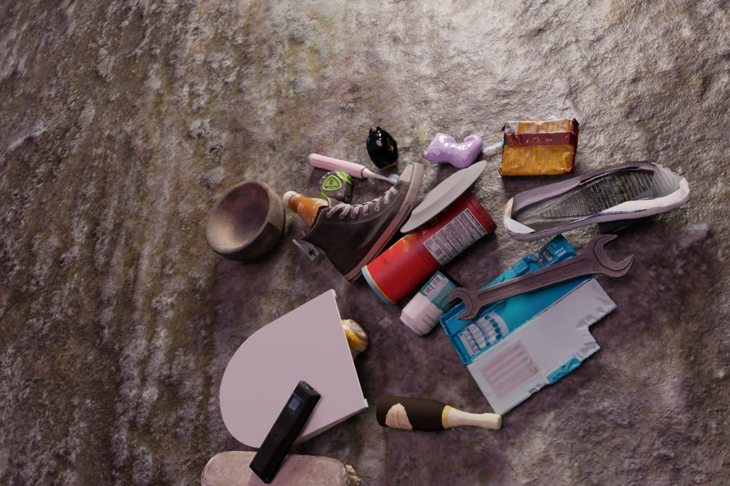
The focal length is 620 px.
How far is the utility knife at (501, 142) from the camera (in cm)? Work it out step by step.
Opposite edges: (482, 151), (556, 115)
Actual size across the line of sight ≈ 14.0 cm
Apparent size = √((556 - 482)² + (151 - 115)²) = 82 px
Distance = focal length × actual size / apparent size = 620 × 14.0 / 82 = 105.9 cm
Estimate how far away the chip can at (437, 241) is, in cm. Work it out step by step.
Opposite edges: (371, 288), (482, 206)
Actual size across the line of sight ≈ 22.2 cm
Apparent size = √((482 - 371)² + (288 - 206)²) = 138 px
Distance = focal length × actual size / apparent size = 620 × 22.2 / 138 = 99.7 cm
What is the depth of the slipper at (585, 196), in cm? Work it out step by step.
Opposite edges: (503, 217), (685, 179)
Actual size across the line of sight ≈ 27.4 cm
Apparent size = √((685 - 503)² + (217 - 179)²) = 186 px
Distance = focal length × actual size / apparent size = 620 × 27.4 / 186 = 91.3 cm
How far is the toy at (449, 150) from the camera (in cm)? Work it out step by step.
Opposite edges: (427, 149), (481, 151)
Actual size across the line of sight ≈ 9.6 cm
Apparent size = √((481 - 427)² + (151 - 149)²) = 54 px
Distance = focal length × actual size / apparent size = 620 × 9.6 / 54 = 110.2 cm
